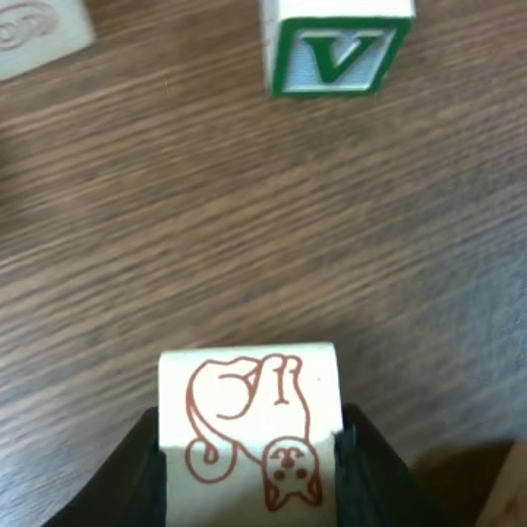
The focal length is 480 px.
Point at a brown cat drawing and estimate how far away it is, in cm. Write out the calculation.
Position in the image: (246, 401)
Edges: (193, 440), (308, 429)
Span in the image = √((308 − 193)² + (440 − 429)²) = 116 px
Physical span ≈ 1.9 cm
Distance = focal length × physical span ÷ span in the image = 480 × 1.9 ÷ 116 = 7.9 cm
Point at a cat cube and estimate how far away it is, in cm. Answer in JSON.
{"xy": [12, 34], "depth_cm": 11.4}
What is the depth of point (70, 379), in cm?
10.8
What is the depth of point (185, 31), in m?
0.133
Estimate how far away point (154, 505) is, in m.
0.073
